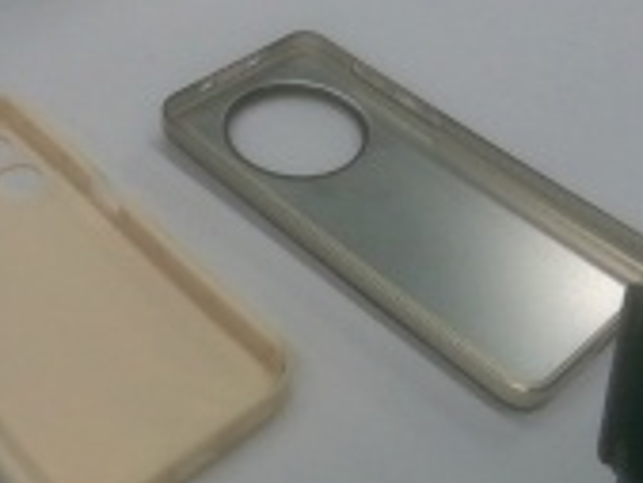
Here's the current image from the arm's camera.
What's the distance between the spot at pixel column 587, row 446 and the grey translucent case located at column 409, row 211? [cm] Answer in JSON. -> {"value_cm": 10}
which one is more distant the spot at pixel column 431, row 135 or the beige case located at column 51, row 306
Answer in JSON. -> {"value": "spot at pixel column 431, row 135"}
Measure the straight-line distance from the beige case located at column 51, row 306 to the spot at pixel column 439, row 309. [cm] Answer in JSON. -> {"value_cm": 12}
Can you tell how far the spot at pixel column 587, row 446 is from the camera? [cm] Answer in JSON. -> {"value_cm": 23}
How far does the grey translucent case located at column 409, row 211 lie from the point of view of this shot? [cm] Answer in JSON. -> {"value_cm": 28}
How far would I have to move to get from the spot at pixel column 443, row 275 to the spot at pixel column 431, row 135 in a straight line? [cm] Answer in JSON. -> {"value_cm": 7}
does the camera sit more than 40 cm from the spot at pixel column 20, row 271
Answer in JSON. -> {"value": false}
